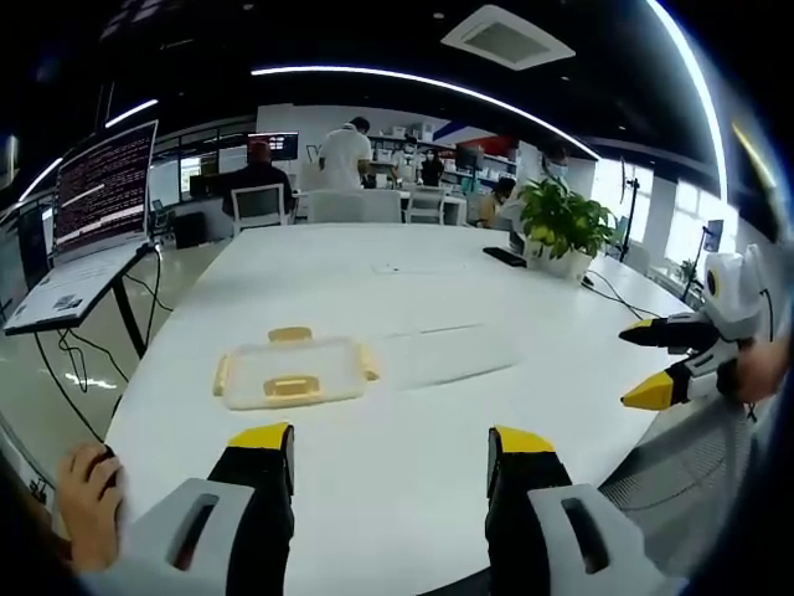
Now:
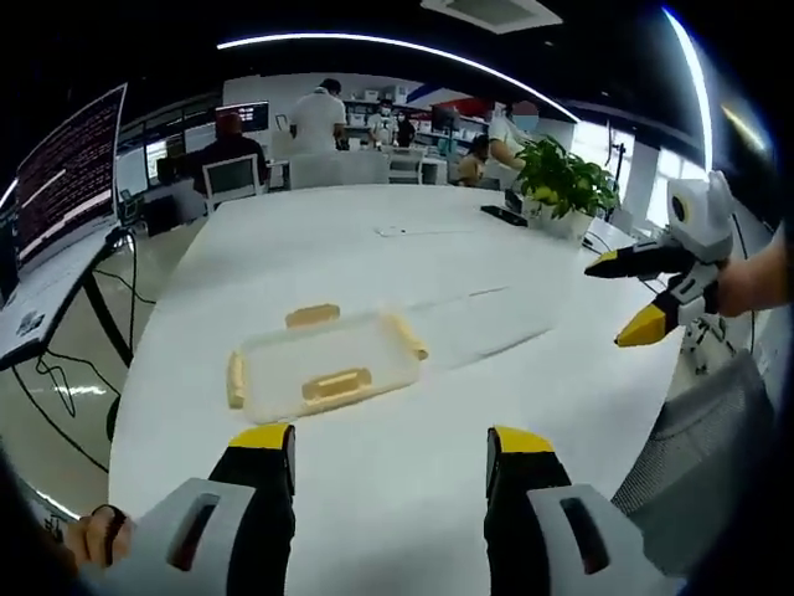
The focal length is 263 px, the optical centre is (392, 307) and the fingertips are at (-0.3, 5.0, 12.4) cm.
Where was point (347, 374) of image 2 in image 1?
[299, 380]
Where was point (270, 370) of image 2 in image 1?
[249, 371]
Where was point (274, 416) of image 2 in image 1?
[246, 405]
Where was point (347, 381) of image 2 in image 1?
[298, 386]
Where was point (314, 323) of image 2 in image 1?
[292, 341]
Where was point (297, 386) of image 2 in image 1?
[266, 386]
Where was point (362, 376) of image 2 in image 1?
[311, 384]
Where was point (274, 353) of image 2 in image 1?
[256, 359]
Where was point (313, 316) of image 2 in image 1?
[290, 334]
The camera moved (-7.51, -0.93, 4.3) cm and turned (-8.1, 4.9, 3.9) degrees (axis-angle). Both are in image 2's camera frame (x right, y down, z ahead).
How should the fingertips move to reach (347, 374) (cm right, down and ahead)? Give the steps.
In image 1: (299, 380)
Lens distortion: too large to triangulate
Depth by eye ≈ 20.9 cm
Right of the camera ≈ -3.7 cm
Down from the camera ≈ 5.5 cm
Offset = (right, down, depth) - fingertips = (-3.7, 5.5, 20.9) - (-0.3, 5.0, 12.4) = (-3.4, 0.5, 8.5) cm
Would the fingertips close on that exact spot? no
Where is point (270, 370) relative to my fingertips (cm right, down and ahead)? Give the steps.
In image 1: (249, 371)
Lens distortion: too large to triangulate
Depth by eye ≈ 24.1 cm
Right of the camera ≈ -12.5 cm
Down from the camera ≈ 6.4 cm
Offset = (right, down, depth) - fingertips = (-12.5, 6.4, 24.1) - (-0.3, 5.0, 12.4) = (-12.2, 1.4, 11.7) cm
Would the fingertips close on that exact spot? no
